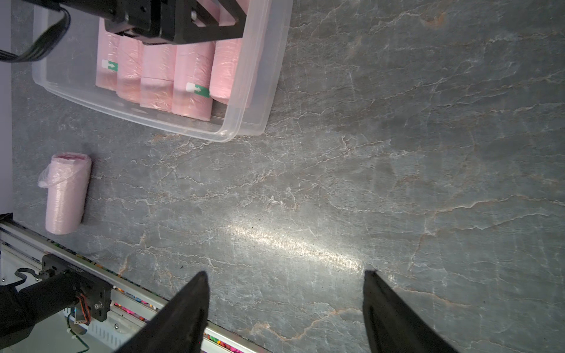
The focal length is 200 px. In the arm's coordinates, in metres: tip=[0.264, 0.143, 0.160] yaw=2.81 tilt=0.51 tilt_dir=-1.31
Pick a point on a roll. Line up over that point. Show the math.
Roll: at (65, 177)
Spot straight below the gripper: (321, 212)
Error right in the image ~ -0.415 m
Error up in the image ~ 0.028 m
Image right, in the arm's axes = (cos(yaw), sin(yaw)) = (cos(2.81), sin(2.81)) = (-0.946, 0.326)
Image up, in the arm's axes = (-sin(yaw), cos(yaw)) = (-0.326, -0.946)
Move = error right * image right + error up * image up = -0.415 * (-0.946, 0.326) + 0.028 * (-0.326, -0.946) = (0.383, -0.162) m
New position = tip + move = (0.264, 0.143) + (0.383, -0.162) = (0.647, -0.019) m
Length of the move = sqrt(0.383**2 + (-0.162)**2) = 0.416 m
Already lined up (within 0.02 m)? 0.416 >= 0.02, so no
